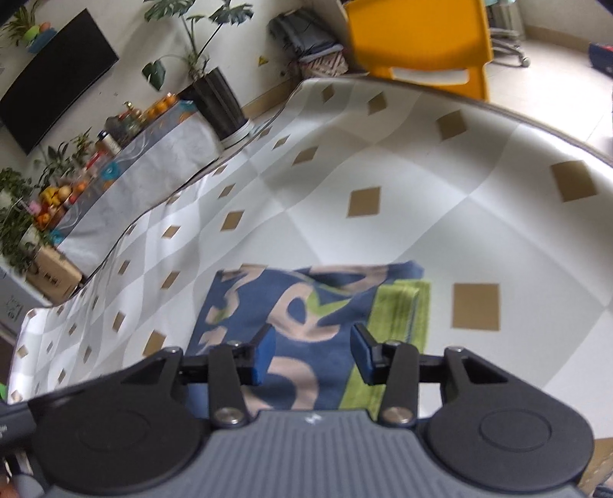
What's the camera depth reading for pixel (279, 86)? Answer in a sentence.
From the lens, pixel (279, 86) is about 1679 mm away.
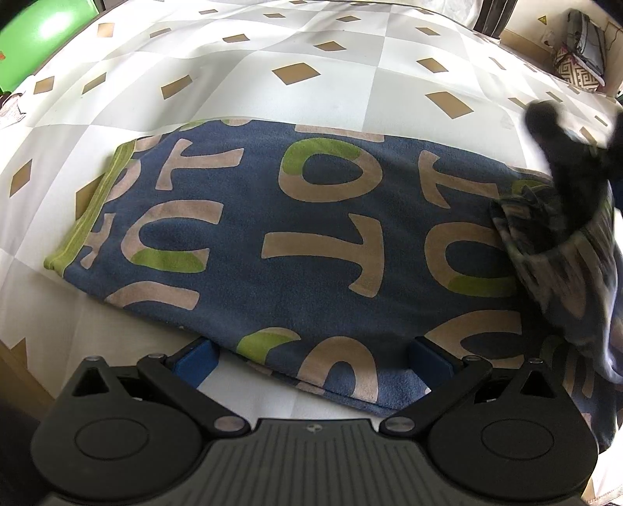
What's the camera depth reading for pixel (137, 348)? Answer in a sentence.
From the lens, pixel (137, 348) is about 146 mm away.
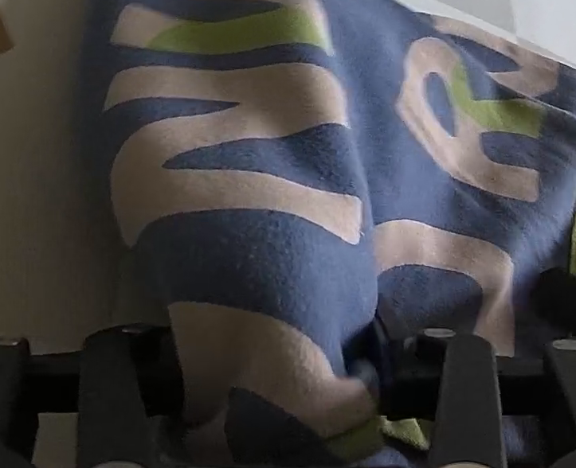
What's the camera depth reading for pixel (534, 247)? Answer in a sentence.
From the lens, pixel (534, 247) is about 189 mm away.
